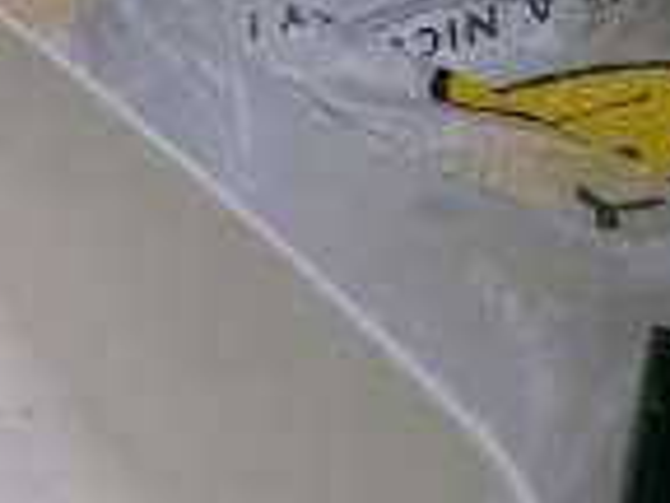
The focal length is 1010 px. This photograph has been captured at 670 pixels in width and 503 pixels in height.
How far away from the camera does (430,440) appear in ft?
0.588

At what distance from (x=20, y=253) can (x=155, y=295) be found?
6.3cm

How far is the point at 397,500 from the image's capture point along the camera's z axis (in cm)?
18.7

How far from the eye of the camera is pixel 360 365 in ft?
0.622

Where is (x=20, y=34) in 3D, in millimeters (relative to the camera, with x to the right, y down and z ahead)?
(-80, -56, 253)

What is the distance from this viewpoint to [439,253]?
368 mm

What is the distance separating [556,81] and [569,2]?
5.0 cm

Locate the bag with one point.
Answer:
(500, 132)

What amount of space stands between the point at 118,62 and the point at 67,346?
17.2 cm

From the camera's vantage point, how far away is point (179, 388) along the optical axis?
0.234 meters

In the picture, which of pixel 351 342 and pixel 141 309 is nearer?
pixel 351 342

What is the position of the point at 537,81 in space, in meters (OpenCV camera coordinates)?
(0.077, -0.068, 0.443)

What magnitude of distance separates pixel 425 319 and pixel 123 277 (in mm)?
132

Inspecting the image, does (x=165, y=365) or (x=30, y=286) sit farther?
(x=30, y=286)

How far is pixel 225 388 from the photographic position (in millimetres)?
221

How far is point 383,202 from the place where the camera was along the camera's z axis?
0.378 metres

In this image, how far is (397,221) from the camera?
0.375 meters
